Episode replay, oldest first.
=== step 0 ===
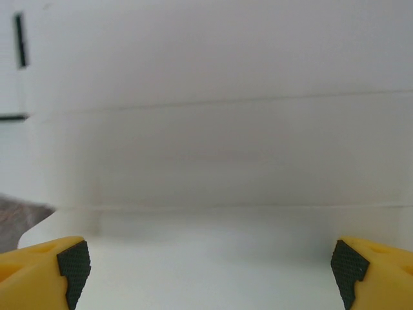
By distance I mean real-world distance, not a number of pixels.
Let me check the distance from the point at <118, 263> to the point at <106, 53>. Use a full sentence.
The Euclidean distance from the point at <118, 263> to the point at <106, 53> measures 4.0 inches.
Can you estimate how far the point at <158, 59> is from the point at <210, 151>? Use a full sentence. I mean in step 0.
The actual distance between the point at <210, 151> and the point at <158, 59> is close to 1.9 inches.
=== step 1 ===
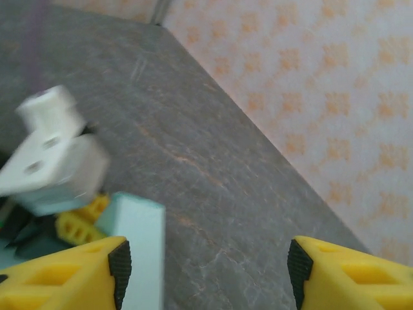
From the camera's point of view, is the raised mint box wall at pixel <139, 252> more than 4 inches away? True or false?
True
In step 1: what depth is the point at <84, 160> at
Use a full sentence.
The point at <84, 160> lies at roughly 6.0 inches from the camera.
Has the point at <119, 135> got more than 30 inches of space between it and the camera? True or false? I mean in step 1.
False
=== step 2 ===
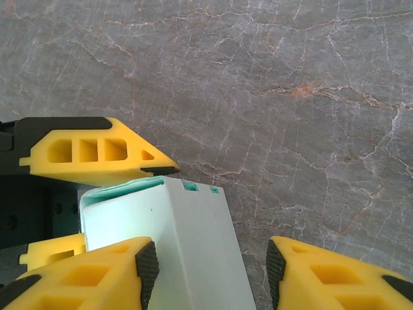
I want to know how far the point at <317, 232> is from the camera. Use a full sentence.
The camera sees the point at <317, 232> at a depth of 6.6 inches.
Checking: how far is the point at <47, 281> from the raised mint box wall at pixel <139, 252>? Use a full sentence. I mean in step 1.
The Euclidean distance from the point at <47, 281> to the raised mint box wall at pixel <139, 252> measures 4.5 inches.
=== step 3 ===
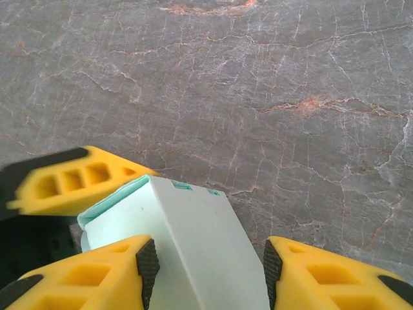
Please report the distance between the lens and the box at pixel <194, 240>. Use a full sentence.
The photo places the box at pixel <194, 240> at a depth of 4.2 inches.
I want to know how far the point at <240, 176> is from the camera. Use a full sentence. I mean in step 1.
Looking through the camera, the point at <240, 176> is about 18.2 inches away.
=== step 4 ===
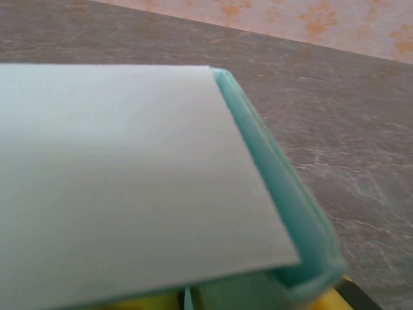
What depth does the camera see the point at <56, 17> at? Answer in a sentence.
The distance between the camera and the point at <56, 17> comes out to 14.0 inches.
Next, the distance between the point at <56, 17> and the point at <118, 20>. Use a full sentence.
The point at <118, 20> lies at a distance from the point at <56, 17> of about 3.3 inches.
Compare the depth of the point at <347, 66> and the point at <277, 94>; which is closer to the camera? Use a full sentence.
Of the point at <347, 66> and the point at <277, 94>, the shallower in depth is the point at <277, 94>.
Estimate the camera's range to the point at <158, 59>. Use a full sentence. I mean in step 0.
The camera is separated from the point at <158, 59> by 4.5 inches.
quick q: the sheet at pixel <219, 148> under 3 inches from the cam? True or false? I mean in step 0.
False
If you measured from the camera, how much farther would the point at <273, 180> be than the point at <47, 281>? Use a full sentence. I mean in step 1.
Along the optical axis, the point at <273, 180> lies beyond the point at <47, 281> by 17.3 inches.
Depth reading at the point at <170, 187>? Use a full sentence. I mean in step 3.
The camera sees the point at <170, 187> at a depth of 4.6 inches.
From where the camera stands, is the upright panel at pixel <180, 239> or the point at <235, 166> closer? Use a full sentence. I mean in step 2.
Depth-wise, of the upright panel at pixel <180, 239> and the point at <235, 166>, the nearer is the upright panel at pixel <180, 239>.
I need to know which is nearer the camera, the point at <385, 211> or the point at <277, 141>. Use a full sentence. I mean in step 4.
Depth-wise, of the point at <385, 211> and the point at <277, 141>, the nearer is the point at <385, 211>.
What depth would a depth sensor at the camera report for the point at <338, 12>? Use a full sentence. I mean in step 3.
The z-distance from the camera to the point at <338, 12> is 7.6 inches.
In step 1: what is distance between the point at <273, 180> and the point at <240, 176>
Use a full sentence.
A straight line from the point at <273, 180> to the point at <240, 176> would be 3.3 inches long.
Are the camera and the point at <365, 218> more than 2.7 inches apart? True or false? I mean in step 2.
True
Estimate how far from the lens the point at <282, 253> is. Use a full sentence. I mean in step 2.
Along the camera's viewing axis, the point at <282, 253> is 3.0 inches out.
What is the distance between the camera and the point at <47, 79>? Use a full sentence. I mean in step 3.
The range from the camera to the point at <47, 79> is 11.8 inches.
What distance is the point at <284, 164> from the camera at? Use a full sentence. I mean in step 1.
As far as I can tell, the point at <284, 164> is 22.6 inches from the camera.
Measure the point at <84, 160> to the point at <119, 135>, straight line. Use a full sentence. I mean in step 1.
The estimated distance from the point at <119, 135> to the point at <84, 160> is 9.4 inches.
